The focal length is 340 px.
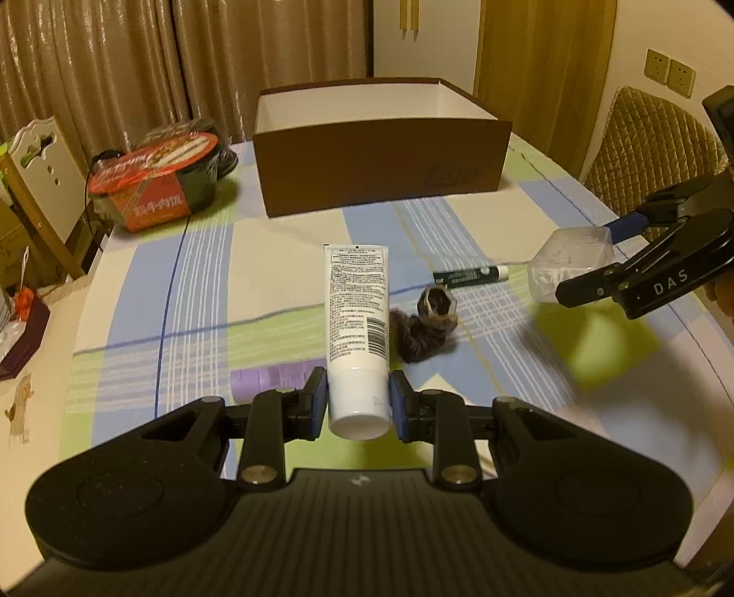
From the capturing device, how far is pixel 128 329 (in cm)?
30.6

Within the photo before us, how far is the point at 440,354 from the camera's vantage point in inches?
11.34

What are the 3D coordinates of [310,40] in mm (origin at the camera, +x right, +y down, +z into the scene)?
(-206, -1056, 1134)

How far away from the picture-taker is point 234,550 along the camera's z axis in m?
0.039

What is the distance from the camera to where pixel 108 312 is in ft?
1.053

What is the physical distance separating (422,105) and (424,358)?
1.697ft

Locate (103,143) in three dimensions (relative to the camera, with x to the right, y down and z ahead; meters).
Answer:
(-1.154, -0.673, 1.107)

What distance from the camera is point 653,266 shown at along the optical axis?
13.0 cm

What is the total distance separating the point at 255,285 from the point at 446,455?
31.2 centimetres

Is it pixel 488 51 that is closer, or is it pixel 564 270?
pixel 564 270

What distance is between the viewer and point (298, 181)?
399 millimetres

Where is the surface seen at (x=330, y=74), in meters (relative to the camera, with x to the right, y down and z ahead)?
(-0.130, -0.954, 1.274)

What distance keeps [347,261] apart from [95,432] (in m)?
0.277

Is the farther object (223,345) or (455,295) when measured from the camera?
(455,295)

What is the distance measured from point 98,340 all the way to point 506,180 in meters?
0.615

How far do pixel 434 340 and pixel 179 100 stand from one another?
4.719ft

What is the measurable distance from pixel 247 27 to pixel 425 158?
1.240 metres

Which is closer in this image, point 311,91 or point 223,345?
point 223,345

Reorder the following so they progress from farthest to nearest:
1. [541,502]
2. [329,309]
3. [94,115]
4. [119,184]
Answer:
1. [94,115]
2. [119,184]
3. [329,309]
4. [541,502]

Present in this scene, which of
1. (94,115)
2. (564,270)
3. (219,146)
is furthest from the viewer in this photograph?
(94,115)

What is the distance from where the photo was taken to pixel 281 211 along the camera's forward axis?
42.5 centimetres

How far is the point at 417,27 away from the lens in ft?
2.669

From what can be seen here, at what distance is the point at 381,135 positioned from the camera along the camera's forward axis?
0.376m
